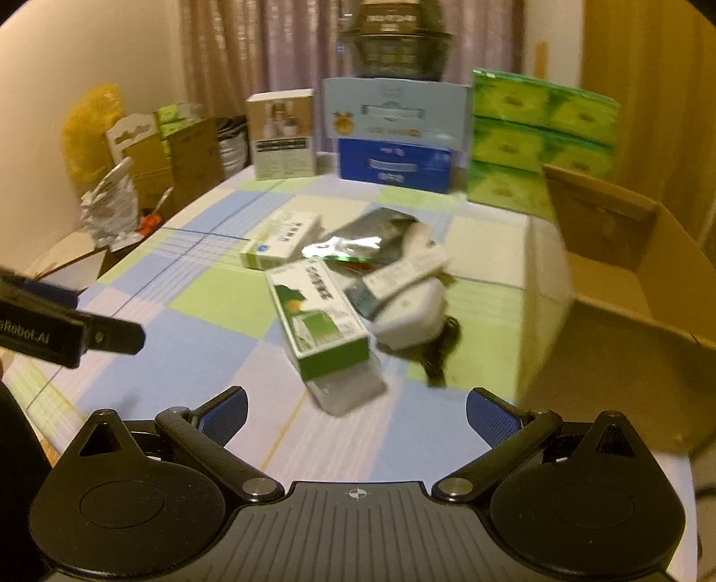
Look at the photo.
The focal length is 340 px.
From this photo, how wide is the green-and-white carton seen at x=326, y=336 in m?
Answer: 0.055 m.
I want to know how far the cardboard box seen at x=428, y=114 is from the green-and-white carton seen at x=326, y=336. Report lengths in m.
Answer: 0.479 m.
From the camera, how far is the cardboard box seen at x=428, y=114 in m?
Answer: 0.513 m.
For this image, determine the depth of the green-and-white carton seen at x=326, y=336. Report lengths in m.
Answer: 0.242 m.
